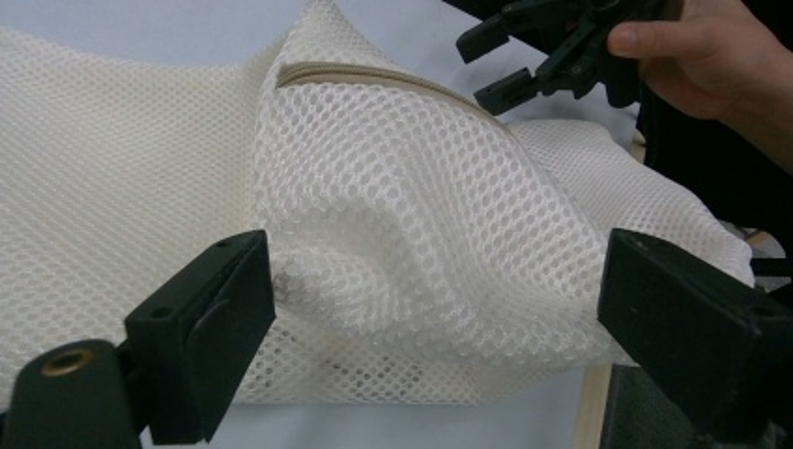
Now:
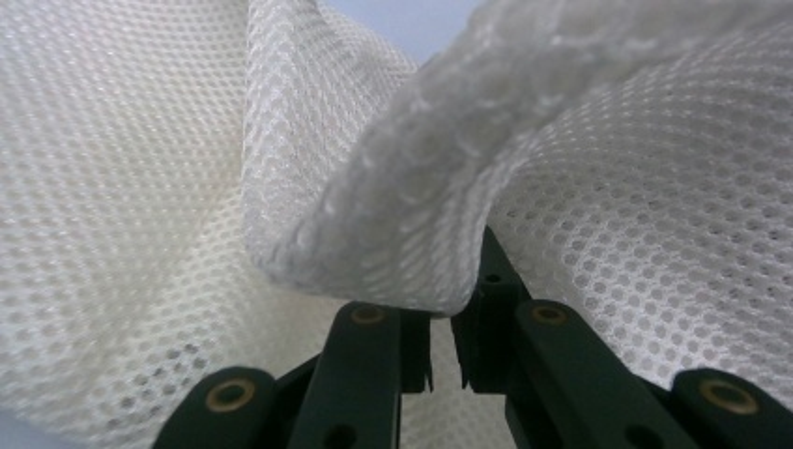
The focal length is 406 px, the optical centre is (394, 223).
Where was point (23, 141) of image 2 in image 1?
[34, 189]
